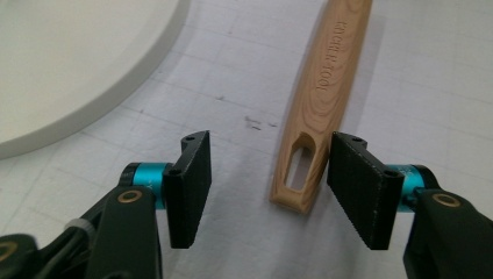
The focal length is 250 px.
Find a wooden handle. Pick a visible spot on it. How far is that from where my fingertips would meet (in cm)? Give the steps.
Where the fingertips would meet: pixel (268, 156), depth ≈ 11.4 cm
Wooden handle: pixel (327, 74), depth ≈ 11.0 cm
Ahead = object depth - fingertip depth = 11.0 - 11.4 = -0.4 cm
Right of the fingertips ≈ 2.6 cm
Down from the fingertips ≈ -3.6 cm
Distance = sqrt(ahead^2 + right^2 + down^2) = sqrt((-0.4)^2 + 2.6^2 + (-3.6)^2) = 4.5 cm
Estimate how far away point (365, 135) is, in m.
0.119
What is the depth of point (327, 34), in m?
0.117
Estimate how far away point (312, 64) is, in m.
0.113
